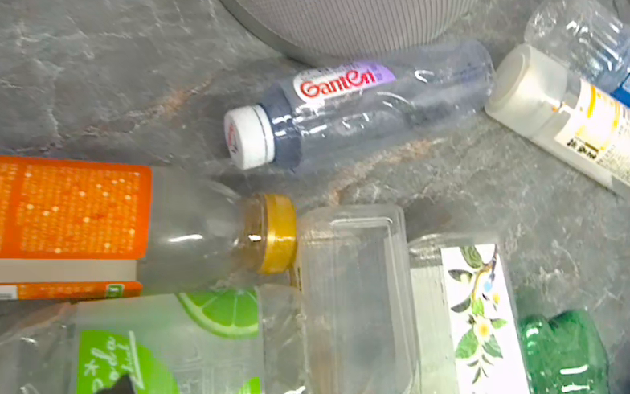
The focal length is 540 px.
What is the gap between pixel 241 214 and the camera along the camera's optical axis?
0.285 meters

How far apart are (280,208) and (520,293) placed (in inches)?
7.43

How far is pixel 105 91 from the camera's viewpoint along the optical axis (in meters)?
0.326

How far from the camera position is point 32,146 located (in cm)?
30.9

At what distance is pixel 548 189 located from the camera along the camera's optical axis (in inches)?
16.05

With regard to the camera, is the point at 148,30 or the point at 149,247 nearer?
the point at 149,247

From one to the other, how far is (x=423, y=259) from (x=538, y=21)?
0.798 feet

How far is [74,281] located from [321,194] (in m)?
0.147

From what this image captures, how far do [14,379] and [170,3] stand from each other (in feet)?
0.710

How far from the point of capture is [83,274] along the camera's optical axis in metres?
0.254

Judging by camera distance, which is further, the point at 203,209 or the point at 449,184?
the point at 449,184

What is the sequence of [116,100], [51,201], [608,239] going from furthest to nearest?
1. [608,239]
2. [116,100]
3. [51,201]

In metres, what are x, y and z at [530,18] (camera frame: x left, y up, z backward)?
(-0.187, 0.144, -0.435)

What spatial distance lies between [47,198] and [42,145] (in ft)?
0.251

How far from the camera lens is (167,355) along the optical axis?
0.815 ft

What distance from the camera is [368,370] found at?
0.273 m

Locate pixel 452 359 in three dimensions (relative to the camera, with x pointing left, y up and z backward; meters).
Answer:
(-0.072, -0.075, -0.284)

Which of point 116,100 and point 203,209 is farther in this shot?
point 116,100

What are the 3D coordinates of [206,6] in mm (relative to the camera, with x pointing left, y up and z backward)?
(70, 119, -359)

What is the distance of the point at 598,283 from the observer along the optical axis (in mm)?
399

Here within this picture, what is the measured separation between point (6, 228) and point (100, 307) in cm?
4.7

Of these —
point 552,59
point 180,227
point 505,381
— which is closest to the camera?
point 180,227

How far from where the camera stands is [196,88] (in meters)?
0.343
